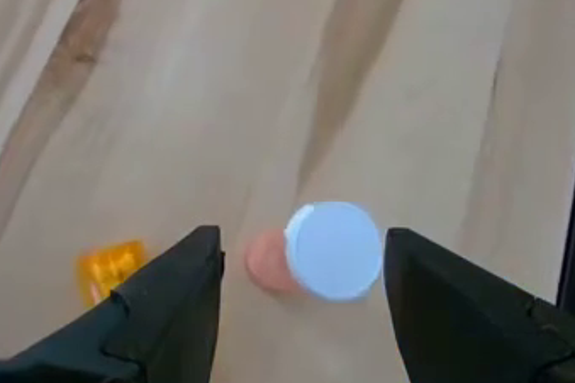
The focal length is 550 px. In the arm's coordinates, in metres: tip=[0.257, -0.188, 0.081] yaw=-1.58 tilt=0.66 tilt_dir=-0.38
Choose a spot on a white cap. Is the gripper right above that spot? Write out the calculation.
White cap: pixel (333, 233)
Where the gripper would land: (281, 262)
Error right in the image ≈ 0.013 m
Error up in the image ≈ 0.007 m
Image right, in the arm's axes = (cos(yaw), sin(yaw)) = (cos(-1.58), sin(-1.58)) = (-0.009, -1.000)
Image up, in the arm's axes = (-sin(yaw), cos(yaw)) = (1.000, -0.009)
Move = error right * image right + error up * image up = 0.013 * (-0.009, -1.000) + 0.007 * (1.000, -0.009) = (0.007, -0.013) m
New position = tip + move = (0.257, -0.188) + (0.007, -0.013) = (0.264, -0.201) m
Distance to move = sqrt(0.007^2 + (-0.013)^2) = 0.015 m
Lined up (within 0.02 m)? 0.015 < 0.02, so yes
